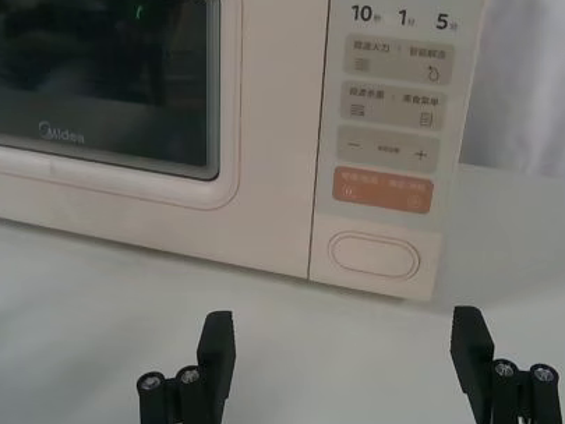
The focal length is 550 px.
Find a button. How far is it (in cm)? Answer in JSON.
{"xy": [377, 253], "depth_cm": 34.5}
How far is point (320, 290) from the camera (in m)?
0.38
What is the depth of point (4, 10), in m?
0.34
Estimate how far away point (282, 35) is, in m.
0.31
